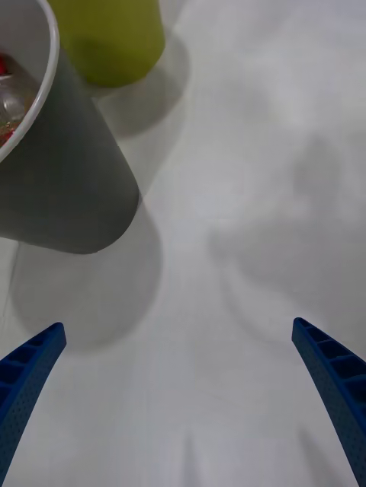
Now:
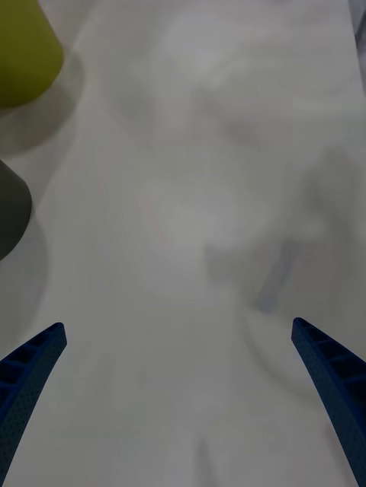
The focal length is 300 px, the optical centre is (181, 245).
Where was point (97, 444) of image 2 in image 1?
[221, 429]
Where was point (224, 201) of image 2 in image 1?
[347, 209]
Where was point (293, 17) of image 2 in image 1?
out of view
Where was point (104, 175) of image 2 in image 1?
[217, 169]
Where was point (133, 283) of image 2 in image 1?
[253, 281]
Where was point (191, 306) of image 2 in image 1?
[314, 308]
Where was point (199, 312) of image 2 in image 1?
[322, 314]
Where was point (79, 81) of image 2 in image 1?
[184, 68]
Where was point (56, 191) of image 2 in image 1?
[165, 181]
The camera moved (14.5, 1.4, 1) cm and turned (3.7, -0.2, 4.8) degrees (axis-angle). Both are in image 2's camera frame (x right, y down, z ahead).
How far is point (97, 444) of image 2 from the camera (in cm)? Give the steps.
Match in image 1: (221, 429)
Lens distortion: small
With the camera's turn undone = (221, 429) rotated by (-3.7, 0.2, -4.8) degrees = (241, 453)
Disparity in x = 241 − 97 = 144 px
Pixels from centre = 241 − 181 = 60 px
Depth = (focal length × move right − pixels from centre × move ahead) / disparity = (300 × 14.5 − 60 × 1) / 144 = (4350 − 60) / 144 = 4290 / 144 = 29.8 cm
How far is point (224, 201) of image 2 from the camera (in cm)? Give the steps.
Match in image 1: (347, 209)
Lens distortion: small
With the camera's turn undone = (347, 209) rotated by (-3.7, 0.2, -4.8) degrees = (344, 215)
Disparity in x = 344 − 224 = 120 px
Pixels from centre = 344 − 181 = 163 px
Depth = (focal length × move right − pixels from centre × move ahead) / disparity = (300 × 14.5 − 163 × 1) / 120 = (4350 − 163) / 120 = 4187 / 120 = 34.9 cm
